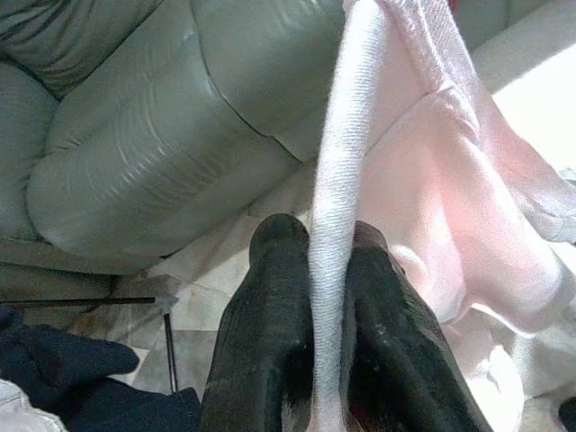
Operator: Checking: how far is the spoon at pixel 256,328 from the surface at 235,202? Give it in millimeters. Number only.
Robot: no spoon in this image
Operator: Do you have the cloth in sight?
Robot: yes
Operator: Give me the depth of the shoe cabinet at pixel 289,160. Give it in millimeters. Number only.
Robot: shoe cabinet not found
